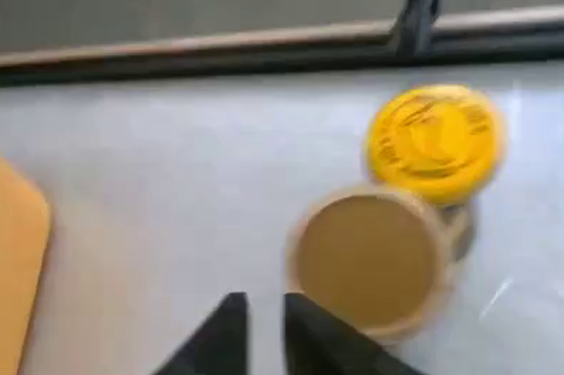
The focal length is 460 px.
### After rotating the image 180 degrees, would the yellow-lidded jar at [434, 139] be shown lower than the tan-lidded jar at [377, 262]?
yes

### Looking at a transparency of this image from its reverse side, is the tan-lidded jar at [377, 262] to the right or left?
left

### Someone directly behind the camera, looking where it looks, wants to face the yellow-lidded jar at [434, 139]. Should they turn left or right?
right

